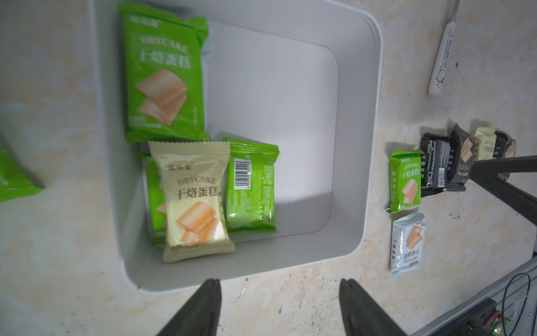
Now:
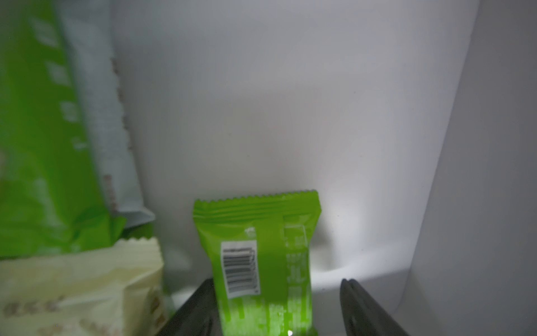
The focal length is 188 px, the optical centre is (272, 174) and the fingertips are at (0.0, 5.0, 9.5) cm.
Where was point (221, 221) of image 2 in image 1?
[235, 149]
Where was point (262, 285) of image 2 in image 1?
[251, 184]
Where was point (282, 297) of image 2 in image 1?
[260, 193]
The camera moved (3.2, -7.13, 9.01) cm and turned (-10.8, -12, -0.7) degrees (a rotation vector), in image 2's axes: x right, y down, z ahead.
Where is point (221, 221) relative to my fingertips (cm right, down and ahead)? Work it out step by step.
Match in image 1: (235, 149)
Lens distortion: small
Without the rotation = (235, 149) rotated by (10.8, 12, 0.7) degrees = (275, 112)
Disparity in y = 112 - 221 = -109 px
Pixels from centre = 112 - 174 = -62 px
Depth = (focal length × move down - pixels from centre × move ahead) / disparity = (188 × (-7.13) - (-62) × 9.01) / (-109) = (-1340.44 - (-558.62)) / (-109) = -781.82 / (-109) = 7.2 cm
Right of the camera = (x - centre x) × depth / focal length = (221 - 272) × 7.2 / 188 = -2.0 cm
Down from the camera = (y - centre y) × depth / focal length = (221 - 174) × 7.2 / 188 = 1.8 cm
From the fingertips = (right, down, depth) - fingertips = (-2.0, 1.8, 7.2) - (0.0, 5.0, 9.5) = (-2.0, -3.2, -2.3) cm
Would closing now pinch that exact spot? no
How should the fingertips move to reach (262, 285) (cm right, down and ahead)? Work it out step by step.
Match in image 1: (251, 184)
Lens distortion: small
Without the rotation = (251, 184) rotated by (10.8, 12, 0.7) degrees = (291, 148)
Disparity in y = 148 - 285 = -137 px
Pixels from centre = 148 - 174 = -26 px
Depth = (focal length × move down - pixels from centre × move ahead) / disparity = (188 × (-7.13) - (-26) × 9.01) / (-137) = (-1340.44 - (-234.26)) / (-137) = -1106.18 / (-137) = 8.1 cm
Right of the camera ≈ -0.4 cm
Down from the camera ≈ 4.5 cm
From the fingertips = (right, down, depth) - fingertips = (-0.4, 4.5, 8.1) - (0.0, 5.0, 9.5) = (-0.4, -0.5, -1.4) cm
Would closing now pinch that exact spot? maybe
